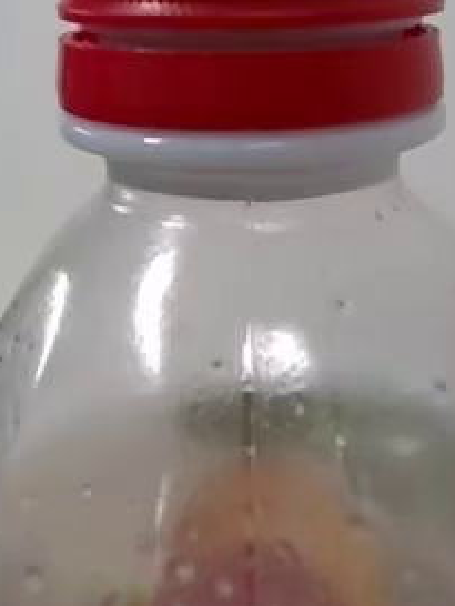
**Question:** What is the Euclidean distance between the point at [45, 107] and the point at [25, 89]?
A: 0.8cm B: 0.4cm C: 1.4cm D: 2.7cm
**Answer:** D

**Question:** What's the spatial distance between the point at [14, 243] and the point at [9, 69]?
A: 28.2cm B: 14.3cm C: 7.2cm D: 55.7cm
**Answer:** B

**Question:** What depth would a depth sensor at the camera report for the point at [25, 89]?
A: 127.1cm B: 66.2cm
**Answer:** B

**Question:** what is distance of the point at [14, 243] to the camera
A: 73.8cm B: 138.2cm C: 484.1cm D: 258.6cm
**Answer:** A

